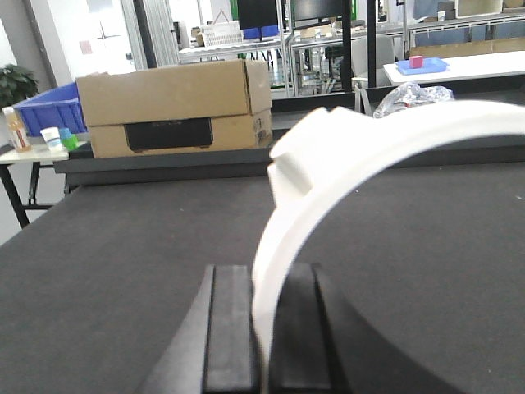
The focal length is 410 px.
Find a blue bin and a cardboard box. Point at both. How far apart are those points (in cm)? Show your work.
Blue bin: at (55, 107), depth ≈ 169.9 cm
Cardboard box: at (199, 107), depth ≈ 101.1 cm
Difference in the image plane ≈ 71.1 cm
Depth difference = 169.9 − 101.1 = 68.8 cm
Distance = √(difference in the image plane² + depth difference²) = √(71.1² + 68.8²) = 98.9 cm
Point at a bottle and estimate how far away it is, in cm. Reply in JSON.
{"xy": [17, 131], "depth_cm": 167.9}
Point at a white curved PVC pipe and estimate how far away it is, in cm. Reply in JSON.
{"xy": [338, 148], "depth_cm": 8.6}
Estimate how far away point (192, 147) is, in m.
1.058
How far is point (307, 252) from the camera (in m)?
0.700
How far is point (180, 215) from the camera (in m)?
0.897
